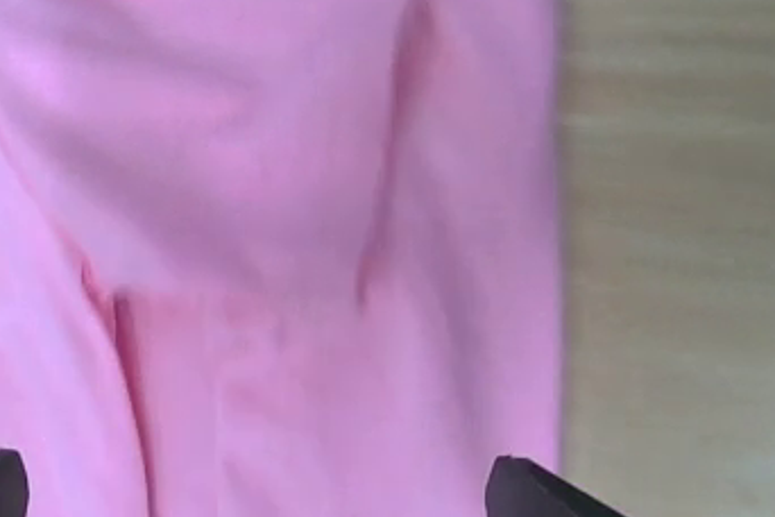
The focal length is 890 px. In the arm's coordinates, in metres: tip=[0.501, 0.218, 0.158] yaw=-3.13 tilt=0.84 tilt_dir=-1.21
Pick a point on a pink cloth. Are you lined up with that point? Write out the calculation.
Pink cloth: pixel (220, 71)
Going straight down, the gripper lands at: (418, 383)
Offset right in the image ~ -0.065 m
Offset up in the image ~ 0.098 m
Image right, in the arm's axes = (cos(yaw), sin(yaw)) = (cos(-3.13), sin(-3.13)) = (-1.000, -0.012)
Image up, in the arm's axes = (-sin(yaw), cos(yaw)) = (0.012, -1.000)
Move = offset right * image right + offset up * image up = -0.065 * (-1.000, -0.012) + 0.098 * (0.012, -1.000) = (0.066, -0.097) m
New position = tip + move = (0.501, 0.218) + (0.066, -0.097) = (0.567, 0.121) m
Length of the move = sqrt(0.066**2 + (-0.097)**2) = 0.117 m
Lined up (within 0.02 m)? 0.117 >= 0.02, so no
